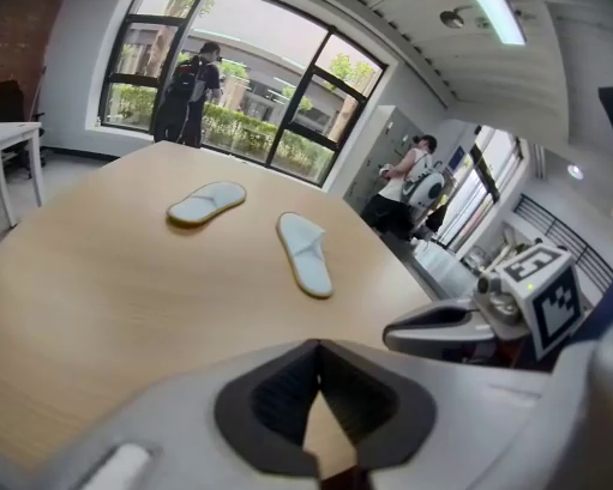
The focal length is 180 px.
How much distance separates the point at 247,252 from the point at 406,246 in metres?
3.227

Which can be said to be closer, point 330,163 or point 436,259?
point 330,163

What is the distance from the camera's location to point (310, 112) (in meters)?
2.084

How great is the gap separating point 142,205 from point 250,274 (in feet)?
0.886

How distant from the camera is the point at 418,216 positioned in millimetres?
2806

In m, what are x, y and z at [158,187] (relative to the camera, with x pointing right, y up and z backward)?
(-0.356, 0.142, -0.356)

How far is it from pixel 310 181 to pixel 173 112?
197.4cm

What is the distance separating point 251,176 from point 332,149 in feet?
7.119

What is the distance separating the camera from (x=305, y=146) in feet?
7.829

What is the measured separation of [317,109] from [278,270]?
2564 millimetres

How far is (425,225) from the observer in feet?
10.765

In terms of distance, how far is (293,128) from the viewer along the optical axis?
2.164 meters

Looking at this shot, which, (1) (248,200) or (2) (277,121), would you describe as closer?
(1) (248,200)

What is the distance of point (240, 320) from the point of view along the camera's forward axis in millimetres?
212

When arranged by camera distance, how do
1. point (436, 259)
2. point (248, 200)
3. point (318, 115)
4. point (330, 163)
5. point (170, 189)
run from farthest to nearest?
point (436, 259)
point (330, 163)
point (318, 115)
point (248, 200)
point (170, 189)

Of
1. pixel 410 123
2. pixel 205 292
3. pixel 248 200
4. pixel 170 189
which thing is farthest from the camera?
pixel 410 123

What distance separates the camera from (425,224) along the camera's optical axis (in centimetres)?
329.3

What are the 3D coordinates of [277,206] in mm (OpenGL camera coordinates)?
(-90, 121, -554)

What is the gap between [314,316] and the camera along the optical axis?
10.64 inches

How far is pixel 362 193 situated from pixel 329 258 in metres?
2.031

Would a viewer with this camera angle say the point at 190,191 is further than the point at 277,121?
No

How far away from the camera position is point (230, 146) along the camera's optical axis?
215.2 centimetres

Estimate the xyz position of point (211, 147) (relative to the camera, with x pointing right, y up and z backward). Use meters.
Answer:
(-1.239, 1.283, -2.056)
